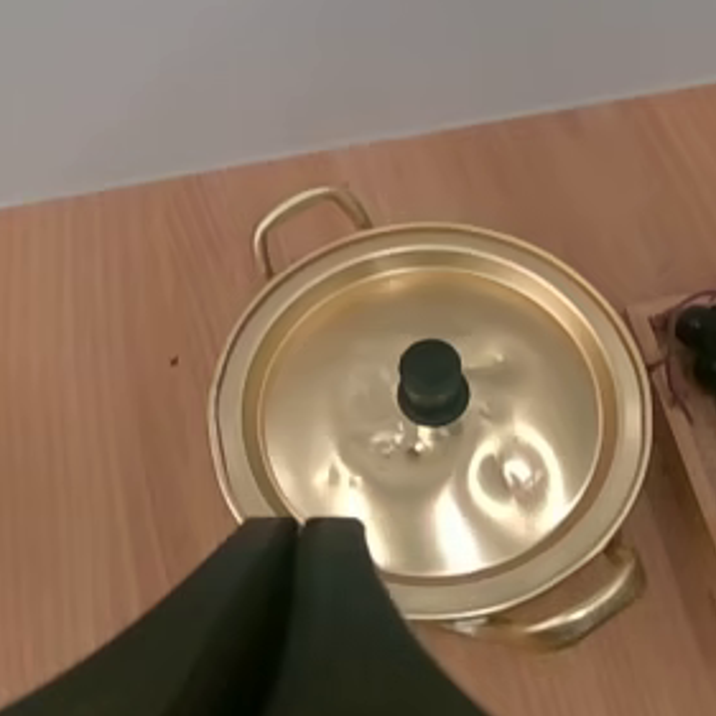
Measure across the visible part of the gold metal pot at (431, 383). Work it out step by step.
Physical size: about 16.9 cm
Edges: (219, 360), (644, 478)
Size in the image = sqrt((644 - 219)^2 + (478 - 360)^2) = 441 px
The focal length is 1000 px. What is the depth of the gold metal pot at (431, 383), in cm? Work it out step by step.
Depth = focal length * physical size / size in the image = 1000 * 16.9 / 441 = 38.3 cm
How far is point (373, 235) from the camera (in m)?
0.42
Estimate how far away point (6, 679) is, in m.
0.40
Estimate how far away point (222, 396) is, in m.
0.39
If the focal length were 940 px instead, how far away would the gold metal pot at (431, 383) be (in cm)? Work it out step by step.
Depth = focal length * physical size / size in the image = 940 * 16.9 / 441 = 36.0 cm
